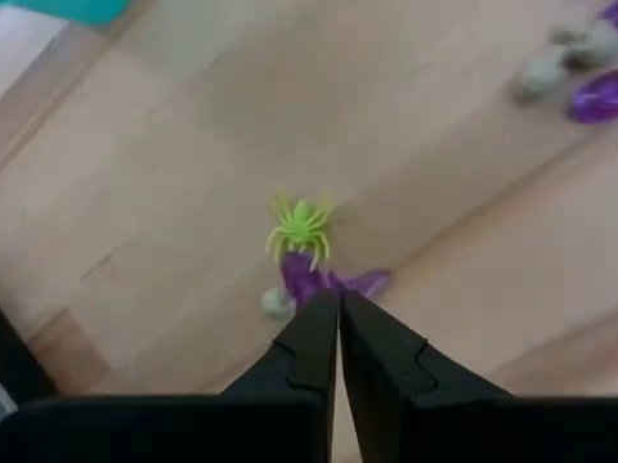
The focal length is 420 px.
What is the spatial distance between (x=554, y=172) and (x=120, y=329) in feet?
0.637

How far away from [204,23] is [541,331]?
0.177m

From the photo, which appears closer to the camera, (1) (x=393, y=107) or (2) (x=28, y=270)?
(1) (x=393, y=107)

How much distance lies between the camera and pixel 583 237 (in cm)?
15.0

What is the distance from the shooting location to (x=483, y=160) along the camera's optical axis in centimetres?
15.3

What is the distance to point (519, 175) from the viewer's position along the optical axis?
5.96 inches

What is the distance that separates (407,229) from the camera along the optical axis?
0.162 metres

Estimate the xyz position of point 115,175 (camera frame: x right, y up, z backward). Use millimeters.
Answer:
(-86, 25, -182)

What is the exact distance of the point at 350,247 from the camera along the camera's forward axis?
167 millimetres

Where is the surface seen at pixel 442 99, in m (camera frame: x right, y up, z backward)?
(0.048, 0.048, -0.152)

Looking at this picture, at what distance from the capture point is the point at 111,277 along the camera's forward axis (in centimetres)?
19.1

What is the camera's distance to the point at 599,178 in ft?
0.481

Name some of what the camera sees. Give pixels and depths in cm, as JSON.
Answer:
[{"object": "purple trinket", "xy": [328, 279], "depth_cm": 17.0}, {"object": "yellow-green spider", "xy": [299, 229], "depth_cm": 16.9}]

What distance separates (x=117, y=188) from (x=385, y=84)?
4.80 inches

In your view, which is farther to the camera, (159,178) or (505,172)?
(159,178)

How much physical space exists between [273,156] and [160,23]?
0.235ft

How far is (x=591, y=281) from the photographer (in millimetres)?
152
